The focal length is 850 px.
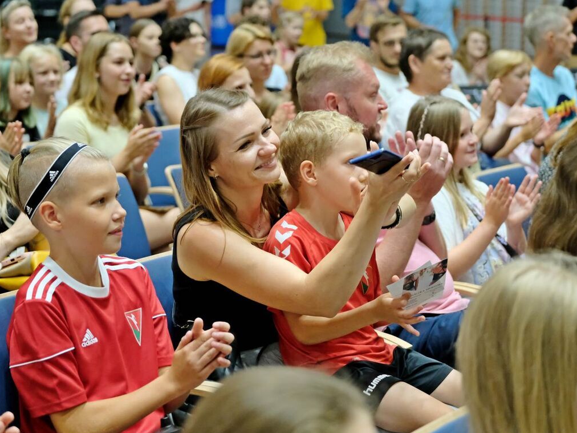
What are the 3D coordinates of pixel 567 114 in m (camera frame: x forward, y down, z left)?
(5.89, -0.70, -1.91)

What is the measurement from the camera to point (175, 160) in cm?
447

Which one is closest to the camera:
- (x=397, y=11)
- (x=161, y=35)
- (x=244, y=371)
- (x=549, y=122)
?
(x=244, y=371)

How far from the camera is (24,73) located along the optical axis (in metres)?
4.65

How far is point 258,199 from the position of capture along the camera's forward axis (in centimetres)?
232

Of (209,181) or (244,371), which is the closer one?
(244,371)

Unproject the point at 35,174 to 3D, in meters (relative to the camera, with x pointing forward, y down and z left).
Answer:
(2.04, -0.10, 0.61)

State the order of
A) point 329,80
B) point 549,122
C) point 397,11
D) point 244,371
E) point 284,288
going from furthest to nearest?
point 397,11 > point 549,122 > point 329,80 > point 284,288 > point 244,371

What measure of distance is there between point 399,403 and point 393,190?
548 millimetres

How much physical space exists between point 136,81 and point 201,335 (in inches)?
195

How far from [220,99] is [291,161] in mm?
271

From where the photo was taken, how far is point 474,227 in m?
3.15

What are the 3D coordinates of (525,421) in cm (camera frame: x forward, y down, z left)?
(131, 31, -36)

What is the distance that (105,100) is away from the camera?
434 centimetres

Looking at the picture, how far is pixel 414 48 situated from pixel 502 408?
3.81 meters

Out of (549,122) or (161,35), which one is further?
(161,35)

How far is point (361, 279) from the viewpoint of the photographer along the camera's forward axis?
224cm

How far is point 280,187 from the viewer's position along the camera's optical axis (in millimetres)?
2496

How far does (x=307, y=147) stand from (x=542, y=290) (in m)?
1.07

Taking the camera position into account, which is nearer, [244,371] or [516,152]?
[244,371]

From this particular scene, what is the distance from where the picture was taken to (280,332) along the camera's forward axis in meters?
2.29

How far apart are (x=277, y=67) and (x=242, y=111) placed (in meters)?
5.00

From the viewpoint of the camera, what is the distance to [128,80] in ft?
14.3
